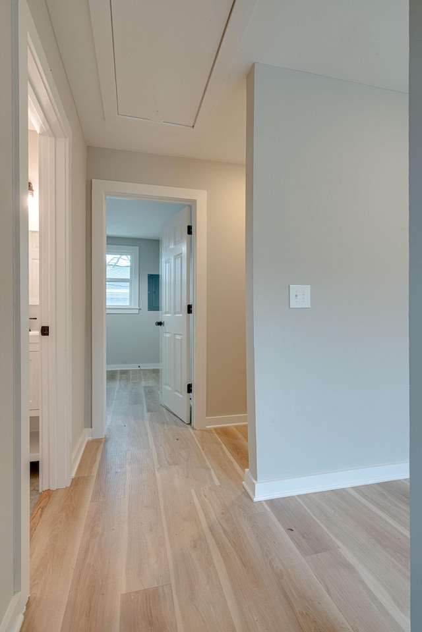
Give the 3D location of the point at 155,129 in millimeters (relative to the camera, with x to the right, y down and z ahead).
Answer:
(-405, -1374, 2178)

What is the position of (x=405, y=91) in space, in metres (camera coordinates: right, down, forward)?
(1.23, -1.42, 1.87)

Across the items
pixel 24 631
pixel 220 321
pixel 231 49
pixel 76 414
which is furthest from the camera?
pixel 220 321

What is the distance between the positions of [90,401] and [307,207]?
7.02 feet

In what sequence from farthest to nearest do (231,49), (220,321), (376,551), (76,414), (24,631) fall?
1. (220,321)
2. (76,414)
3. (231,49)
4. (376,551)
5. (24,631)

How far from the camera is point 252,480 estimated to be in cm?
166

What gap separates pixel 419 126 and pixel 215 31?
1281 mm

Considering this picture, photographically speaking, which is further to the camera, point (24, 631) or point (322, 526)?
point (322, 526)

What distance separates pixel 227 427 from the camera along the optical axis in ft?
8.70

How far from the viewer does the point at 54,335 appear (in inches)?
65.8

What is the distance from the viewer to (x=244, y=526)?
1419 mm

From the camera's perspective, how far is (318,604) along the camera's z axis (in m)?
1.04

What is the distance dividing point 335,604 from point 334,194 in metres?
1.88

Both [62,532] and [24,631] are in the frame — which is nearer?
[24,631]

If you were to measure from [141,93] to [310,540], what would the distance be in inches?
103

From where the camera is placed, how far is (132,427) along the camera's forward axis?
104 inches

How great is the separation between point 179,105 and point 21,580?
2482 millimetres

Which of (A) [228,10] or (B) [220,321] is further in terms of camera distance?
(B) [220,321]

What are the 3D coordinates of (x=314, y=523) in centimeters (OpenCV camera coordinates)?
(51, 102, 145)

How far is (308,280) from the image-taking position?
169cm

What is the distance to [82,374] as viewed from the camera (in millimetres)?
2295

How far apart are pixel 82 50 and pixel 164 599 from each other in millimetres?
2471

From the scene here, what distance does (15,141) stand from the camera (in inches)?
36.9
